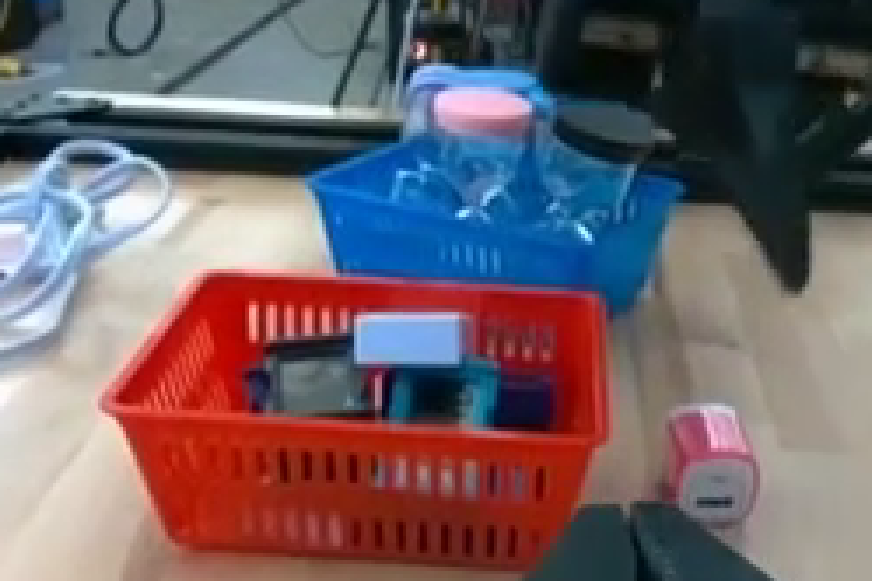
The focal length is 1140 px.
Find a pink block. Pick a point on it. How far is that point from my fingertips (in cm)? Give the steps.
Where the fingertips would meet: pixel (630, 548), depth ≈ 11.0 cm
Pink block: pixel (705, 456), depth ≈ 38.6 cm
Forward = object depth - fingertip depth = 38.6 - 11.0 = 27.6 cm
Right of the fingertips ≈ 5.1 cm
Down from the fingertips ≈ 1.7 cm
Total distance = sqrt(forward^2 + right^2 + down^2) = sqrt(27.6^2 + 5.1^2 + 1.7^2) = 28.1 cm
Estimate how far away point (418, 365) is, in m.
0.374
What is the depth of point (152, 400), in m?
0.370
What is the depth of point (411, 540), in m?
0.361
